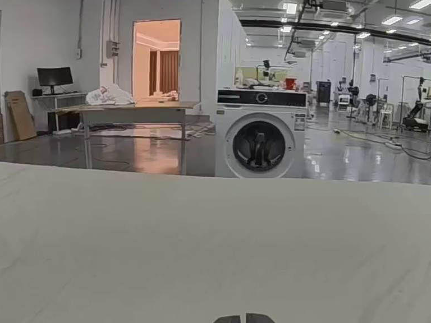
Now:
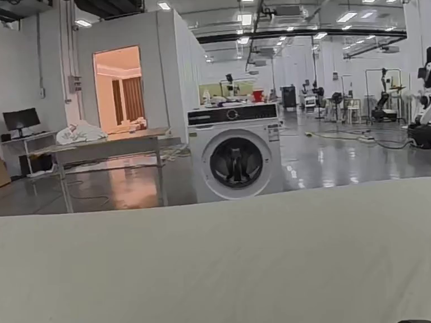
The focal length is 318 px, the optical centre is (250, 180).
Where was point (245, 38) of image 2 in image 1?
[288, 27]
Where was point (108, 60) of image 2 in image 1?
[148, 30]
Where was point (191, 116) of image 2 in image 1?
[221, 94]
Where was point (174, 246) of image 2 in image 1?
[181, 211]
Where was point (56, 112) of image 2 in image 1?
[90, 74]
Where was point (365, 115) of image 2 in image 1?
[396, 121]
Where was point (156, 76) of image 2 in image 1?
[194, 52]
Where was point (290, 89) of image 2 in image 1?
[326, 84]
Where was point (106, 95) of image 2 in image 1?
[142, 64]
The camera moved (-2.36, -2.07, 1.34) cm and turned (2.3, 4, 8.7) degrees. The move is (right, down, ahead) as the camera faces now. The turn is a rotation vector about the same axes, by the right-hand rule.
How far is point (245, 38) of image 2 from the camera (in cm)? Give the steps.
In image 1: (288, 27)
Lens distortion: too large to triangulate
Estimated depth ~ 754.4 cm
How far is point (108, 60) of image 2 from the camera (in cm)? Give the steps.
In image 1: (148, 30)
Lens distortion: too large to triangulate
Estimated depth ~ 667.8 cm
